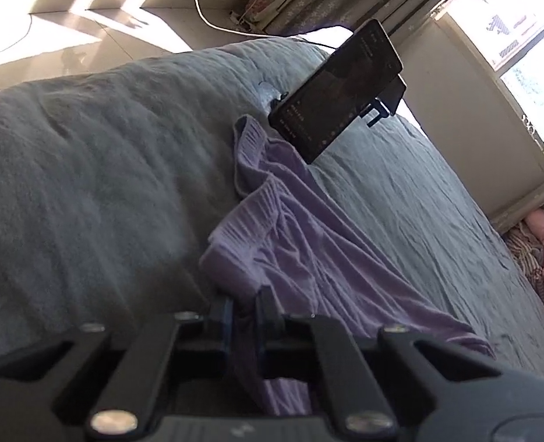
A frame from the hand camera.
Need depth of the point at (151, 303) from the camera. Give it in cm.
About 15.8 cm.
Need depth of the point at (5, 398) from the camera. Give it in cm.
About 6.0 cm.
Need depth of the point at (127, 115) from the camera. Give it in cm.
About 22.4 cm.
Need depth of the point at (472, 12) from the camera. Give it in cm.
About 227.5 cm.
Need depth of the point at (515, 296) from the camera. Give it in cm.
About 116.1 cm.
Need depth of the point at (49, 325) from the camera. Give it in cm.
About 11.5 cm.
